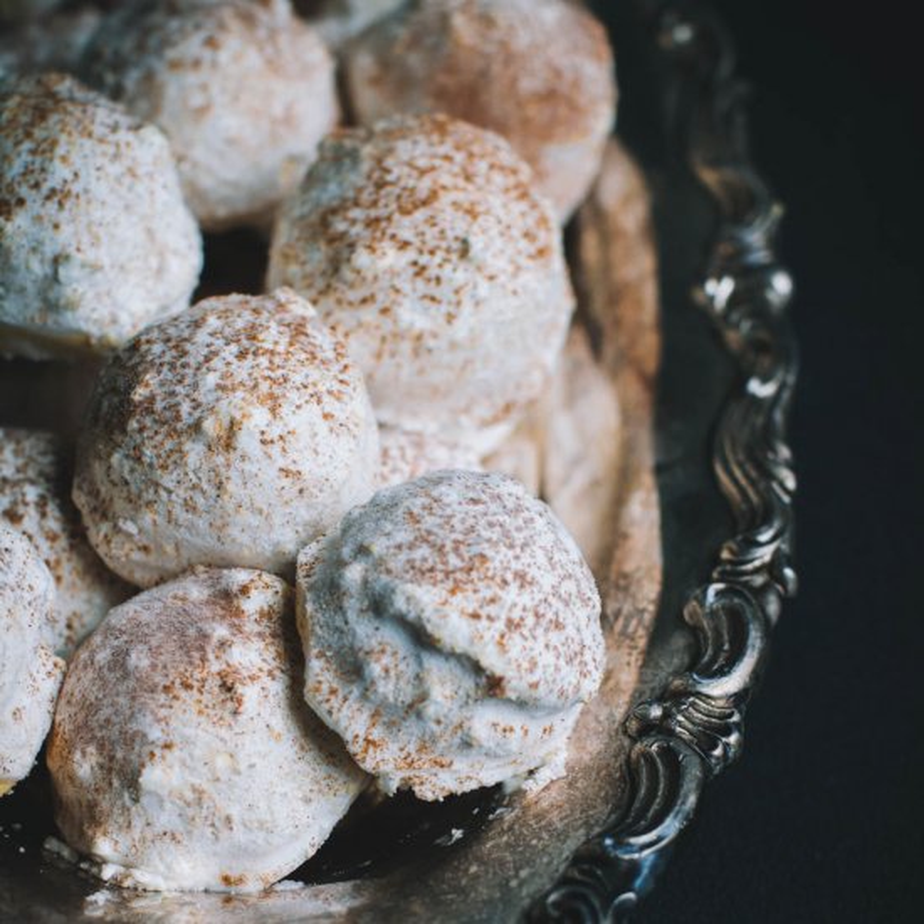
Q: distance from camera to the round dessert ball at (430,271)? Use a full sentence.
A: The estimated depth of the round dessert ball at (430,271) from the camera is 10.3 in.
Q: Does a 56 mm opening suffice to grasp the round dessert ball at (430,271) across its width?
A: yep
